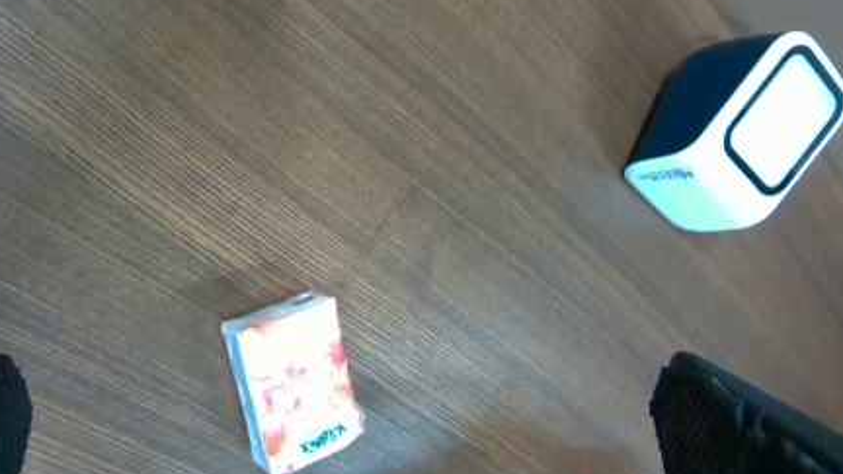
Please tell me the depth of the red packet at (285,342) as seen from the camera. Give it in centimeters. That's 29.3cm.
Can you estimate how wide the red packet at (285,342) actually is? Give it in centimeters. roughly 5.2cm
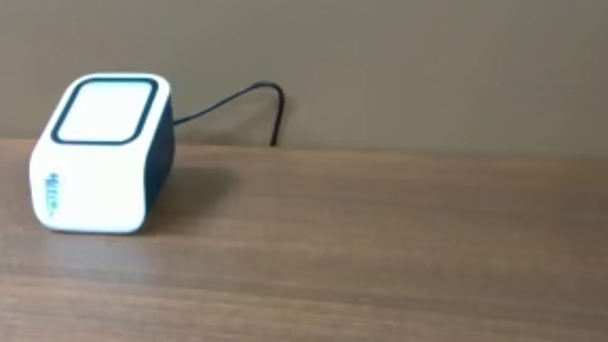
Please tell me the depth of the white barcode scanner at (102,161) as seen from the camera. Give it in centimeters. That's 49.2cm.
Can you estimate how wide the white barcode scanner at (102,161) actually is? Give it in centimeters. roughly 10.4cm
